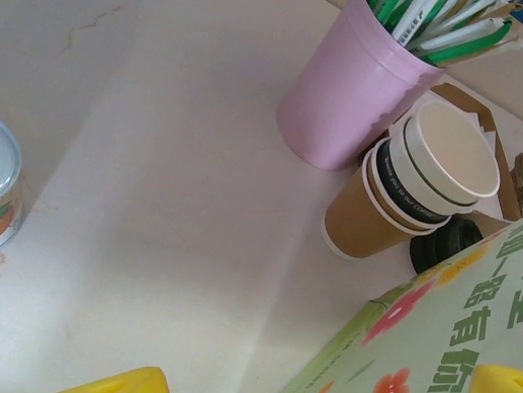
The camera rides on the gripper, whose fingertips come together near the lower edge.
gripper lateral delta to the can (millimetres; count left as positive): 174
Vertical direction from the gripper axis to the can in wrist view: up
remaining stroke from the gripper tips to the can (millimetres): 147
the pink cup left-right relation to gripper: right
